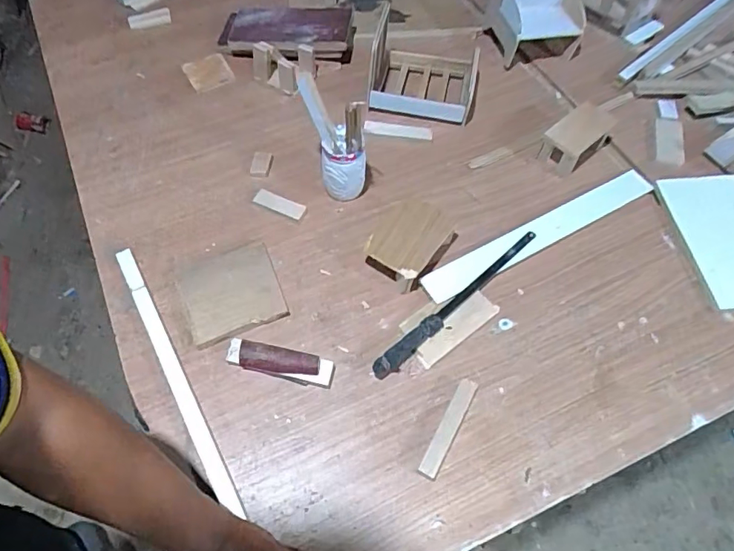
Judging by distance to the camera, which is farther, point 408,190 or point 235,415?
point 408,190

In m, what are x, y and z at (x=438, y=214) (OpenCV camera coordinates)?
(0.094, -0.082, 0.696)

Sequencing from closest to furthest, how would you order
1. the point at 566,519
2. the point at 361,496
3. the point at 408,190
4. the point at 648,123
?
1. the point at 361,496
2. the point at 408,190
3. the point at 648,123
4. the point at 566,519

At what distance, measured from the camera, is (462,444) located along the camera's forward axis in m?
0.602

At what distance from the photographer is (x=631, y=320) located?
69.1 centimetres

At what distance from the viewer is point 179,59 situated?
87.5 centimetres

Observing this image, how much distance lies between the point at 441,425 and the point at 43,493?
40.9 cm

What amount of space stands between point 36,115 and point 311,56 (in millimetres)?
1230

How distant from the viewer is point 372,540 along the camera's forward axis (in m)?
0.545

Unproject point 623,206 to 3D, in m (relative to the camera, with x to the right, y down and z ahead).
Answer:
(0.374, -0.102, 0.782)

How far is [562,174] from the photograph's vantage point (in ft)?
2.618

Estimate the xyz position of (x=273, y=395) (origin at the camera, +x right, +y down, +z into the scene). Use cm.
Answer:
(-11.4, 14.5, 61.2)

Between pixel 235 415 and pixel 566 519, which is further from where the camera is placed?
pixel 566 519

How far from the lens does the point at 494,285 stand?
701mm

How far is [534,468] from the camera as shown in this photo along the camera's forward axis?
1.946 feet

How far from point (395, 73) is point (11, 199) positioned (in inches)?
51.65

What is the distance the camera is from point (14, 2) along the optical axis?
153.4 centimetres

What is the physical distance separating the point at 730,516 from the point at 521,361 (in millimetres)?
992

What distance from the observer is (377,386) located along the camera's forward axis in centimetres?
62.8

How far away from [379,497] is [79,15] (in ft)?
3.311

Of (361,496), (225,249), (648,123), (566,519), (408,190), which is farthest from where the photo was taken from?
(566,519)

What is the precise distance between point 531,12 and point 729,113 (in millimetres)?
359

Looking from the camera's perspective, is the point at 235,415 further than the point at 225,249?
No
